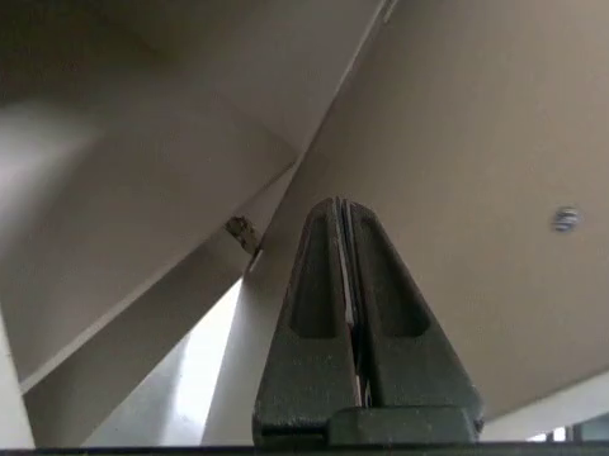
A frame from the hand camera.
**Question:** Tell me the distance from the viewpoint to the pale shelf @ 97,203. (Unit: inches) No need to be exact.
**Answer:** 14in

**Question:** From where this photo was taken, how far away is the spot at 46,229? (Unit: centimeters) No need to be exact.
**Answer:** 32cm

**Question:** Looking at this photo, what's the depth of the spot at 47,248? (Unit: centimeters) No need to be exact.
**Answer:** 31cm

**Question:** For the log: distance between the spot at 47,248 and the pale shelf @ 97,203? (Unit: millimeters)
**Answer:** 59mm

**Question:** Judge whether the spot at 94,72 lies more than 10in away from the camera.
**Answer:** yes

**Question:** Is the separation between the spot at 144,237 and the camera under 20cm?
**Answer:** no

